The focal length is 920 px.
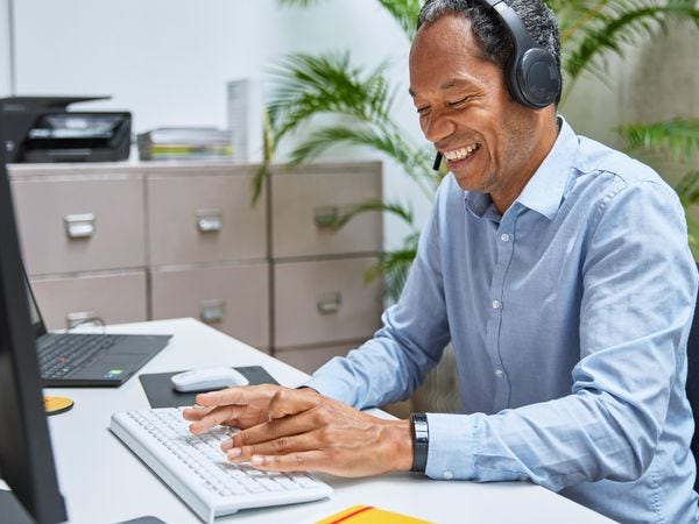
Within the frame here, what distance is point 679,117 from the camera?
2880mm

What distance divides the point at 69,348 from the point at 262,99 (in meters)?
1.85

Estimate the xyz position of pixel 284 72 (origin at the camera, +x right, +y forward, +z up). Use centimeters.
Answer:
(-23, 329, 67)

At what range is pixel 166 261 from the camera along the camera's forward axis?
3043 millimetres

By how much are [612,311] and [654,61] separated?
2.09 meters

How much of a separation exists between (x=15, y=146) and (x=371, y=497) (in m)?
2.18

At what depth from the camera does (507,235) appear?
4.47ft

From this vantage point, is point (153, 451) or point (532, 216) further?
point (532, 216)

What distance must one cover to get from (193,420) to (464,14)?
26.6 inches

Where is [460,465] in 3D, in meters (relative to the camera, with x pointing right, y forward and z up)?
(0.13, 1.04, -0.23)

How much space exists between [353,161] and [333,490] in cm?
242

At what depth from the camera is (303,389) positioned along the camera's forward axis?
1.26 m

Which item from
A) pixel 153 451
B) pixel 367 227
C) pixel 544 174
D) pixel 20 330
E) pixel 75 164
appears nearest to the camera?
pixel 20 330

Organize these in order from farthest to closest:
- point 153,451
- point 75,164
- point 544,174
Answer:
point 75,164 > point 544,174 > point 153,451

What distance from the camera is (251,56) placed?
359 centimetres

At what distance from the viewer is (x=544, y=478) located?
1.06 meters

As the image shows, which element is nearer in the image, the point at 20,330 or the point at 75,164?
the point at 20,330

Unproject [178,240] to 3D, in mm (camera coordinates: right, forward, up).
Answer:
(-563, 3055, 71)

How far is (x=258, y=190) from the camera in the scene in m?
3.11

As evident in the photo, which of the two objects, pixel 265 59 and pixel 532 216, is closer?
pixel 532 216

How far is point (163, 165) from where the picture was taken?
2996mm

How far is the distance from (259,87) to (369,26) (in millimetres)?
765

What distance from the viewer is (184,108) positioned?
3481mm
